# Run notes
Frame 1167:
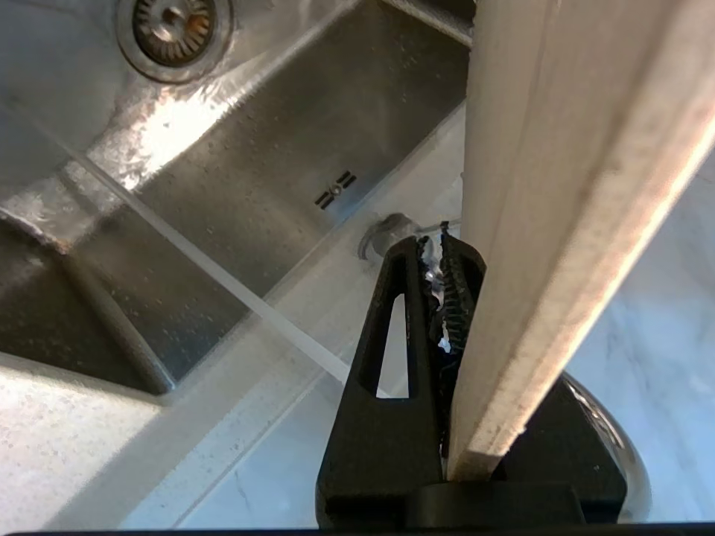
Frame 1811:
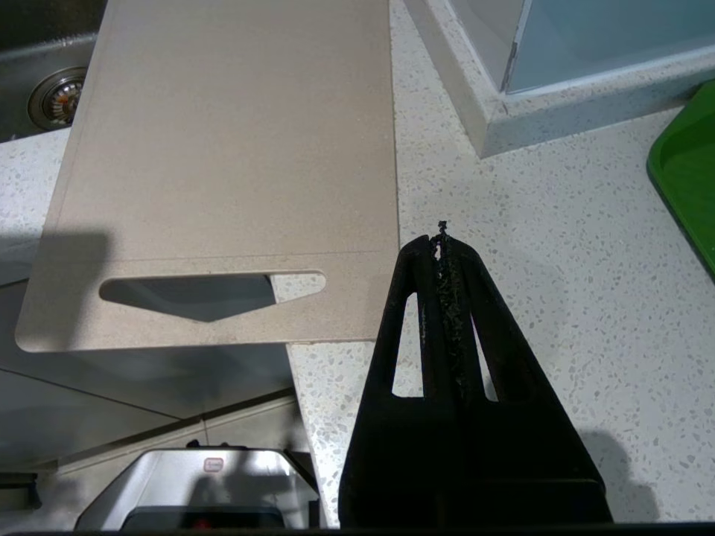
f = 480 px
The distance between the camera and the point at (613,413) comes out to 10.9 inches.
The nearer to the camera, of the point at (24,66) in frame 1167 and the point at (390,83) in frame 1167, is the point at (24,66) in frame 1167.
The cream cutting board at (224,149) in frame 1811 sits 14.7 inches from the camera.
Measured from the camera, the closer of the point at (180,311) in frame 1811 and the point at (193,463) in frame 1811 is the point at (180,311) in frame 1811.
